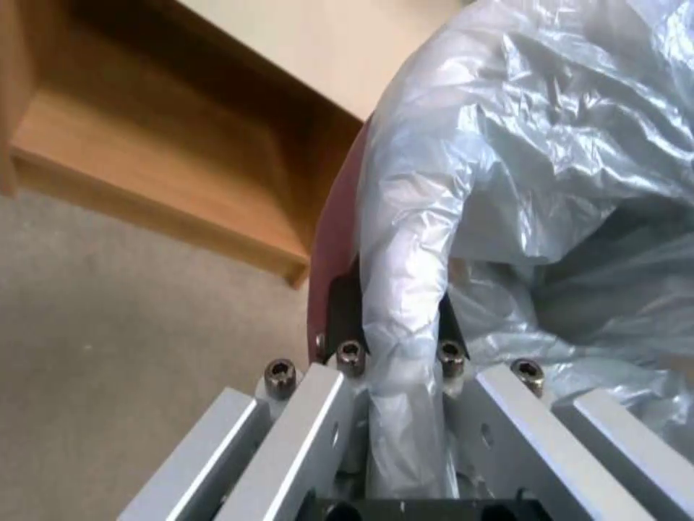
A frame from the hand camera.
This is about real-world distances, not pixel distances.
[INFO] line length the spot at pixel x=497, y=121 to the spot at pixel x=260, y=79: 63.2 centimetres
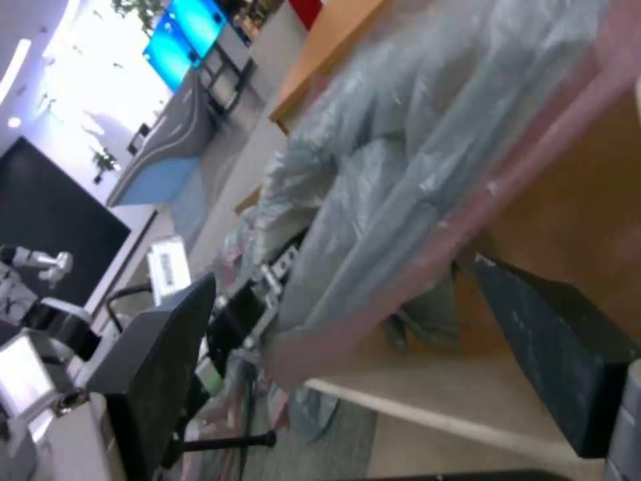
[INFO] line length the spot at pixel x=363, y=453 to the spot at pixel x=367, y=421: 4.9 centimetres
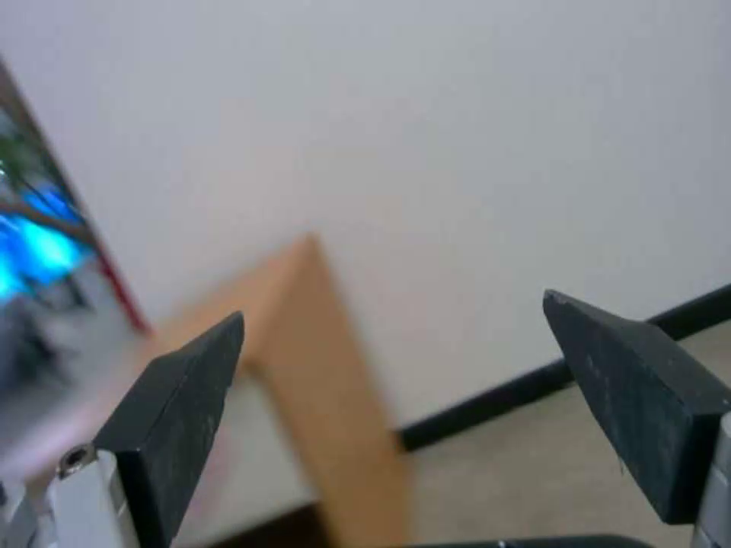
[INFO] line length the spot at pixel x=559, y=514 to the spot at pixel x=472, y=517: 14.9 centimetres
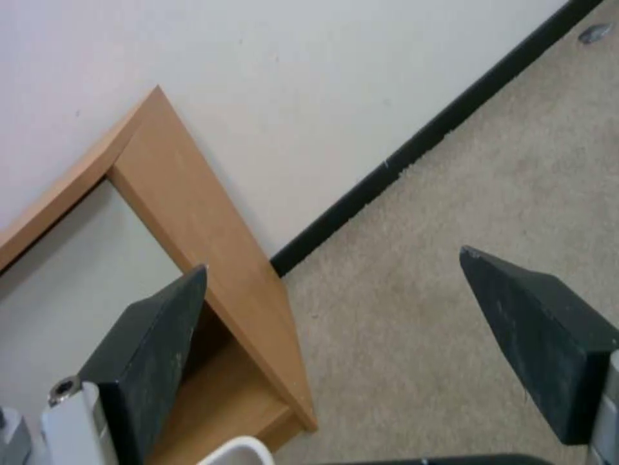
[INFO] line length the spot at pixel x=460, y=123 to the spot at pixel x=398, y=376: 58.6 centimetres
